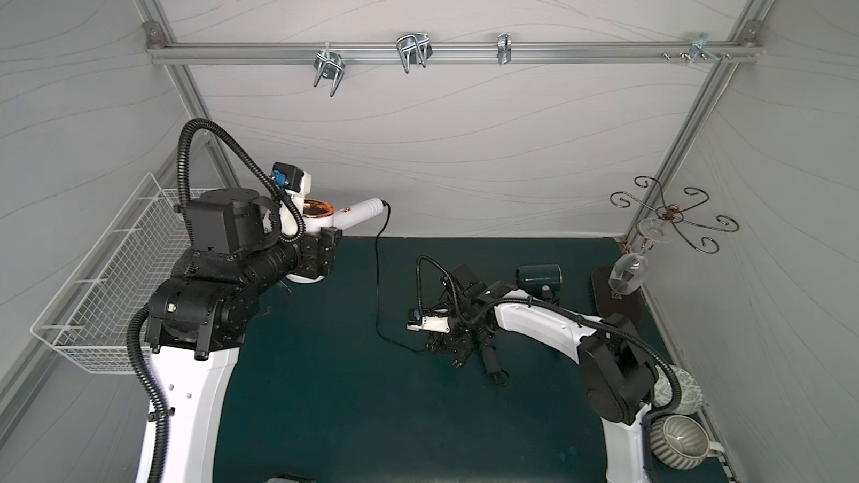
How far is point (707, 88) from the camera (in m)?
0.897
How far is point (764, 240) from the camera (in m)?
0.792
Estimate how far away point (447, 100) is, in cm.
93.2
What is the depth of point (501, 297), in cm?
69.2
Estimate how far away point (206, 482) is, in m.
0.388
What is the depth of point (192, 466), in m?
0.365
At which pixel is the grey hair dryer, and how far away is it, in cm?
(485, 332), 97.7 cm
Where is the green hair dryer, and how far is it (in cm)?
(552, 274), 106.5 cm
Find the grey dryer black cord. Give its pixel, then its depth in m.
(459, 364), 0.955 m
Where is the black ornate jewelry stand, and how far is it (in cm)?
(666, 224), 85.2 cm
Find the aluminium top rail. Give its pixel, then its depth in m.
(749, 52), 0.804 m
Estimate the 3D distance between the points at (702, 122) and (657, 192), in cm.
20.8
